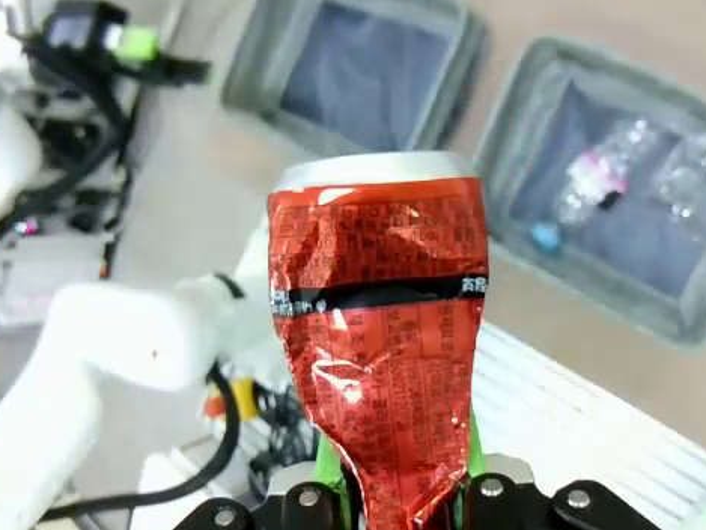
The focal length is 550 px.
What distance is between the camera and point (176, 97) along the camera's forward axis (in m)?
2.12

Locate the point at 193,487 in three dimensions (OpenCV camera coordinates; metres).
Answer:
(-0.197, 0.267, 0.615)

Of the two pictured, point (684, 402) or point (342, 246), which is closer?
point (342, 246)

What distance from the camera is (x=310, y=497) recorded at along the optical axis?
0.11m

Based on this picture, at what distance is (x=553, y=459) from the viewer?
713mm

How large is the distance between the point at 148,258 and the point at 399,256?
7.544ft

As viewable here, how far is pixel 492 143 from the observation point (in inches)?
21.19

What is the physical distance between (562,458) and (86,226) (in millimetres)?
2297

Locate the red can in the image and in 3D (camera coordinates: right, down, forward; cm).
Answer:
(381, 338), at (0.6, 1.4, 10.8)

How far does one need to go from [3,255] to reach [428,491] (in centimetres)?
242.8

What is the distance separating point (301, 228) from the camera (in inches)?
4.18

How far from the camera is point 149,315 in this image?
553 millimetres

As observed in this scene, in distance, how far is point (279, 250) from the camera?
0.359ft

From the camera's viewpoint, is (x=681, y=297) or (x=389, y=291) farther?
(x=681, y=297)

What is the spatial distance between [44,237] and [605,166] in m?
2.29

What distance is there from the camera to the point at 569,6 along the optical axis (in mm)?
538

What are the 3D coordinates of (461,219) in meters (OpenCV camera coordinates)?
(0.021, -0.009, 0.105)

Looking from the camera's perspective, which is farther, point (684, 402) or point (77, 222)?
point (77, 222)
